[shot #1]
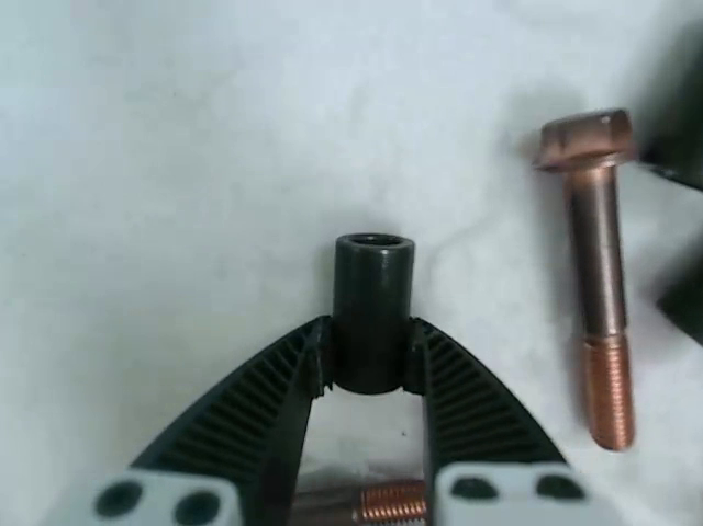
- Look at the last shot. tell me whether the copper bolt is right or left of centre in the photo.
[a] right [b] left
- a
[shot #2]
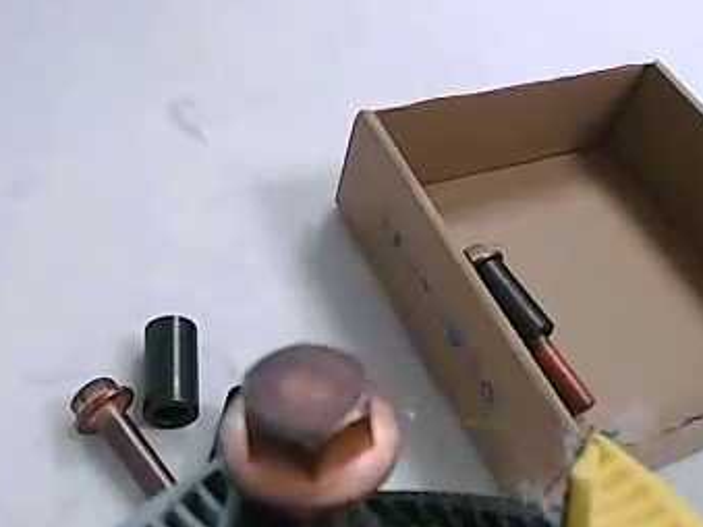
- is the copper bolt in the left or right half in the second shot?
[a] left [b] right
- a
